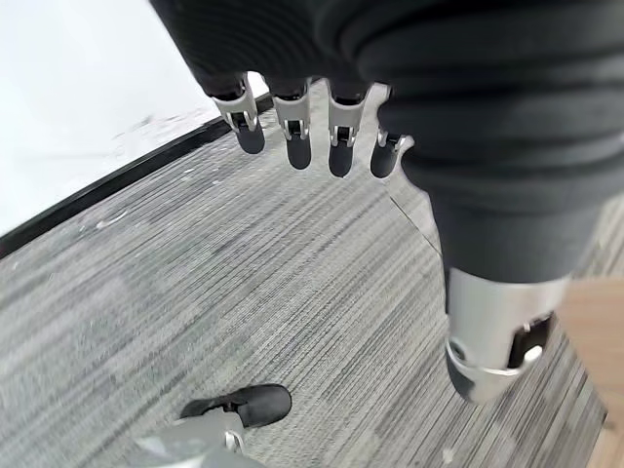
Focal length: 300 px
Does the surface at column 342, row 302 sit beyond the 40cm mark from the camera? yes
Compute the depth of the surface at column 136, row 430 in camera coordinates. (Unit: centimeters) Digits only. 50.4
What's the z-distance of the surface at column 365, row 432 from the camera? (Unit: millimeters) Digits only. 597
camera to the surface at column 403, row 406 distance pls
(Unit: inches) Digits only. 24.8
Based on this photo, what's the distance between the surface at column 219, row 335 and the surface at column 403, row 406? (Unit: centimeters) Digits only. 39.9
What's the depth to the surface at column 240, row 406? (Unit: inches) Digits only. 21.2
